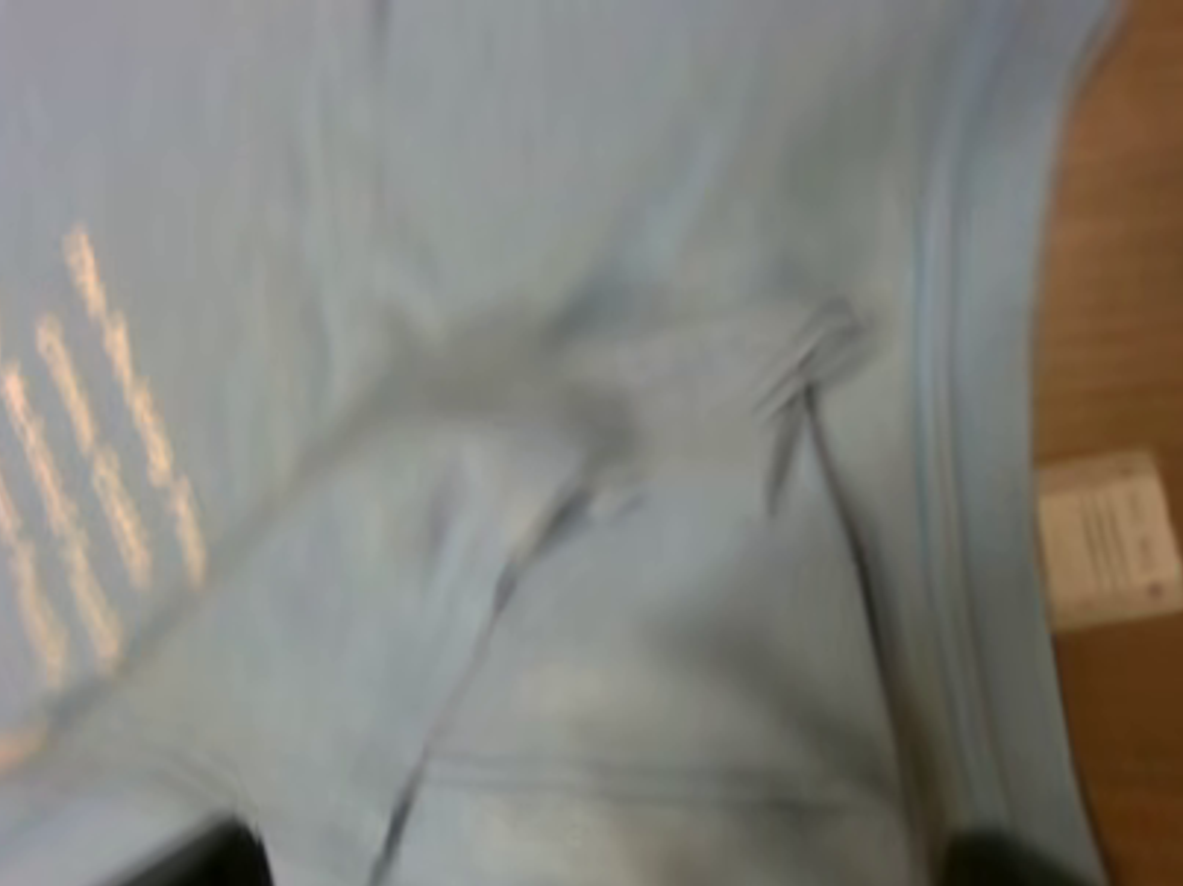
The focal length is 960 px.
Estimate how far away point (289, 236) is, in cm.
23.4
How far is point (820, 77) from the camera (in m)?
0.190
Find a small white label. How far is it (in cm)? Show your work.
Location: (1111, 544)
Edge pixels: (1095, 457), (1122, 619)
Apparent size = √((1122 − 1095)² + (619 − 457)²) = 164 px
Physical size ≈ 3.1 cm
Depth = focal length × physical size ÷ apparent size = 960 × 3.1 ÷ 164 = 18.1 cm
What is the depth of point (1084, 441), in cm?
18.0
